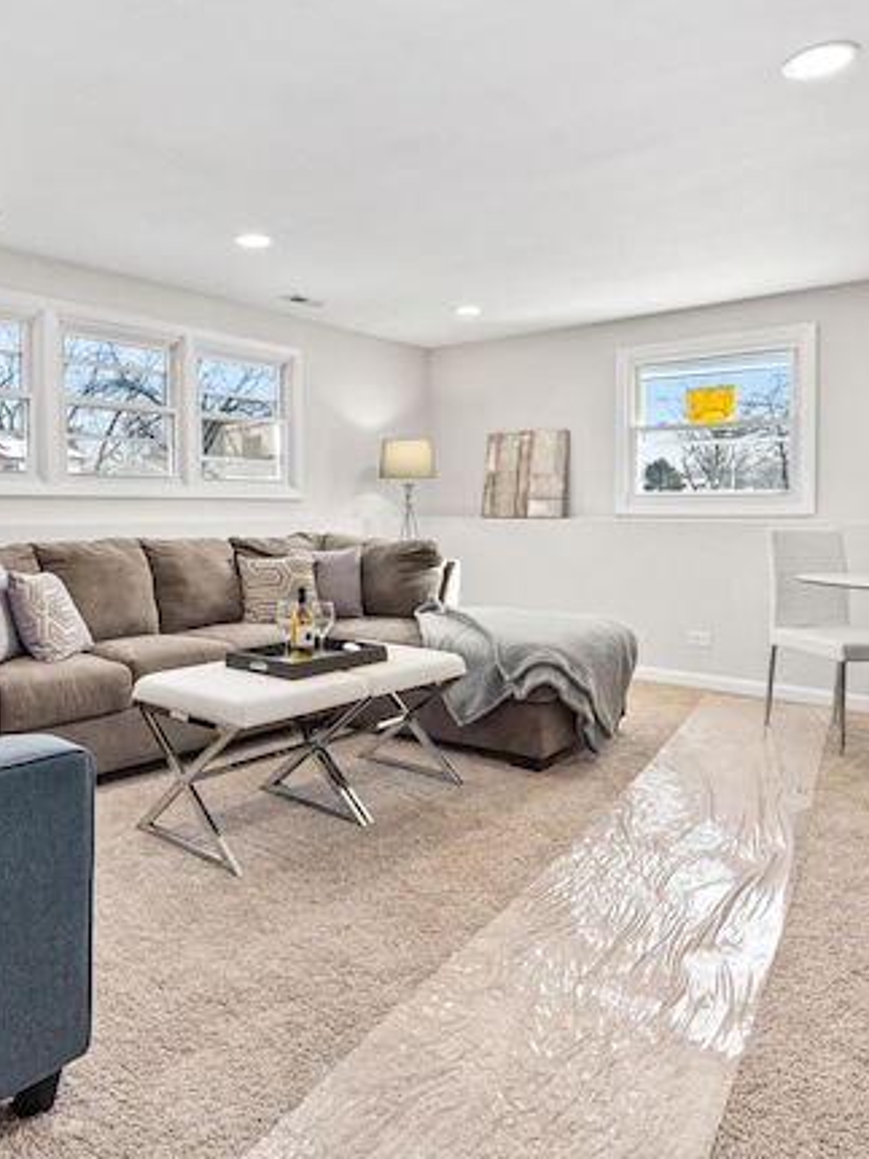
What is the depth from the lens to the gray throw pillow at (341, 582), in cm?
490.6
